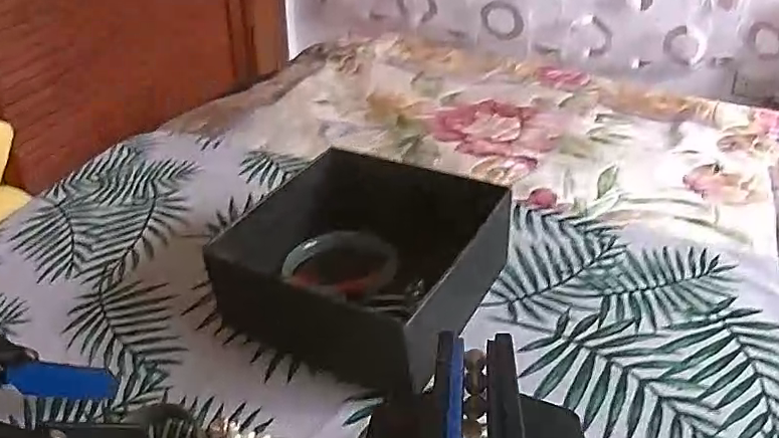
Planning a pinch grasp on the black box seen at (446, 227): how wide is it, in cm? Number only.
14.7
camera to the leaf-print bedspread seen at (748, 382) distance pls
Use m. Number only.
0.298
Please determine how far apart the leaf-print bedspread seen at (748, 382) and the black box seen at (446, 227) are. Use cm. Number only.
19.8
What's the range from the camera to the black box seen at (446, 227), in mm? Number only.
377
